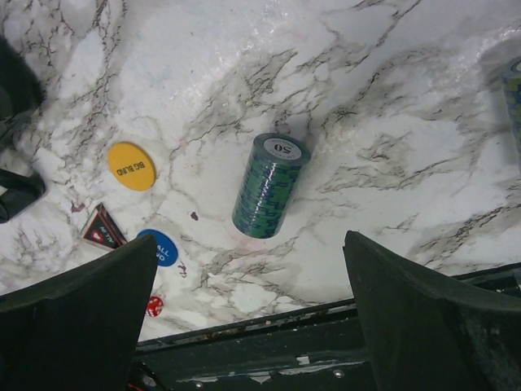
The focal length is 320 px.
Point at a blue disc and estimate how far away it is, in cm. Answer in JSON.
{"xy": [167, 252], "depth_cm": 33.7}
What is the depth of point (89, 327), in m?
0.090
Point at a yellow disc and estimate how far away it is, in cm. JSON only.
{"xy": [131, 164], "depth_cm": 28.3}
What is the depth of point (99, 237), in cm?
34.9
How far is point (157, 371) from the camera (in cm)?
51.8
